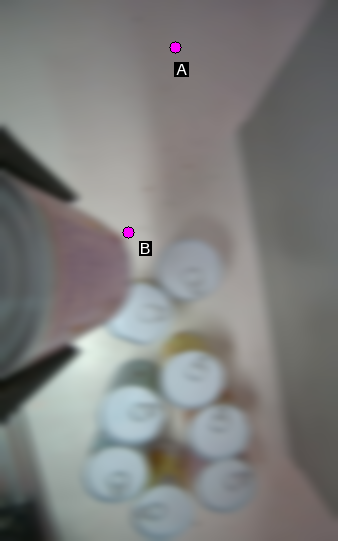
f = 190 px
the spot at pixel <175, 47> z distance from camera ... 10.4 inches.
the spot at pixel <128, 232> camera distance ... 10.9 inches.
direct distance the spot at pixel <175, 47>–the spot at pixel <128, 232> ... 10.5 inches.
